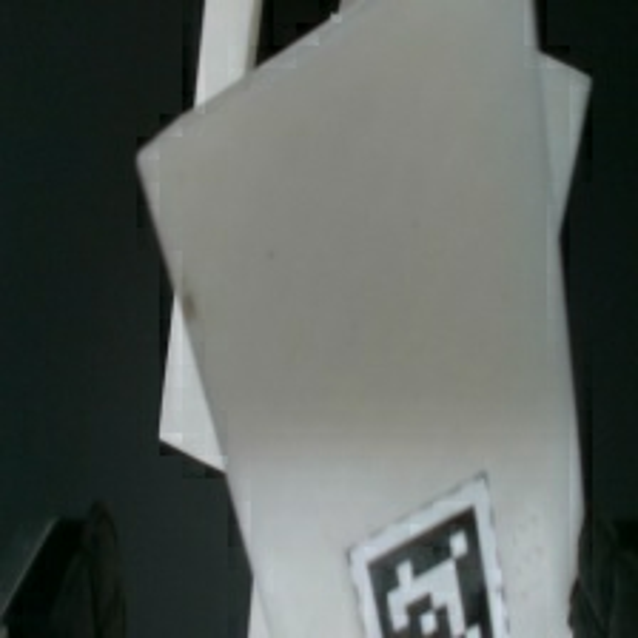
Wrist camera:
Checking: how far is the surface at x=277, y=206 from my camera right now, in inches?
about 3.1 inches
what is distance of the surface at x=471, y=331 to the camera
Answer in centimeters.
about 8.2 centimeters
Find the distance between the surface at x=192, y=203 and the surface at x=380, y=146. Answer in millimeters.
about 33 millimeters
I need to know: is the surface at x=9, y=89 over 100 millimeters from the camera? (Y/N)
Y
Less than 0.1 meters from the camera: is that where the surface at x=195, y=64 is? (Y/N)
N
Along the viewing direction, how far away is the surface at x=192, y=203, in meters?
about 0.078 meters
